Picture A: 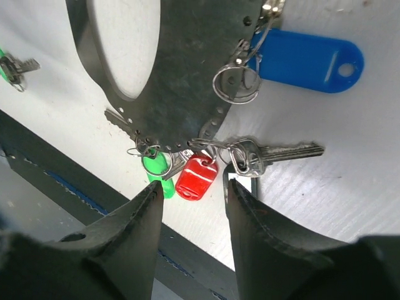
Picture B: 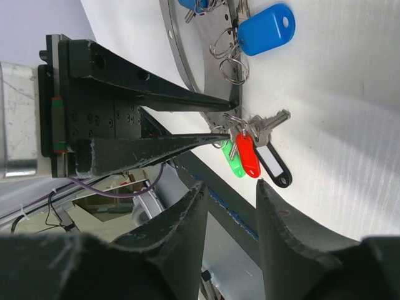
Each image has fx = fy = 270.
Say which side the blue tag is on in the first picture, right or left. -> Right
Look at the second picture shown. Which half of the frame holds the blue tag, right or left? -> Right
